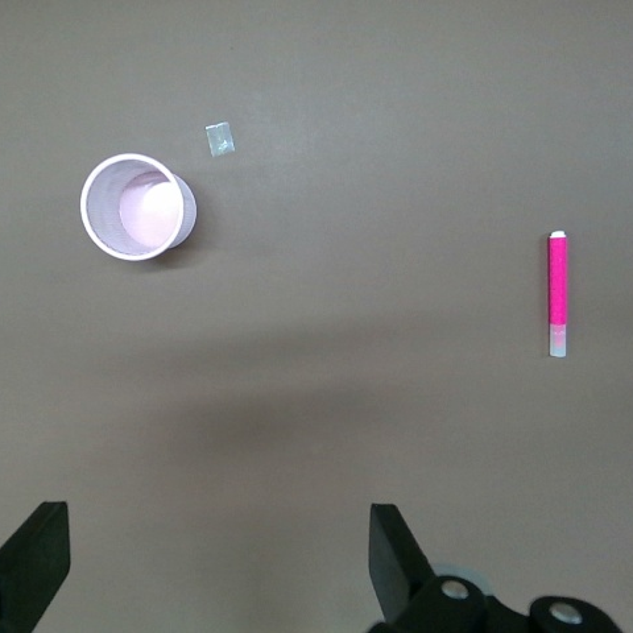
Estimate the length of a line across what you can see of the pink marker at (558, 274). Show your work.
Physical span: about 13.3 cm
Edge pixels: (558, 231), (558, 356)
Span in the image = 356 - 231 = 125 px
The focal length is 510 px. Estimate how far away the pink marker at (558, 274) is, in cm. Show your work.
Depth = focal length * physical span / span in the image = 510 * 13.3 / 125 = 54.3 cm
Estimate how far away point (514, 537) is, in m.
0.587
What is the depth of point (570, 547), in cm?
58.7
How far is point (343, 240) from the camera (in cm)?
53.1
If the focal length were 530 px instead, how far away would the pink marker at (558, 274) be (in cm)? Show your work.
Depth = focal length * physical span / span in the image = 530 * 13.3 / 125 = 56.4 cm
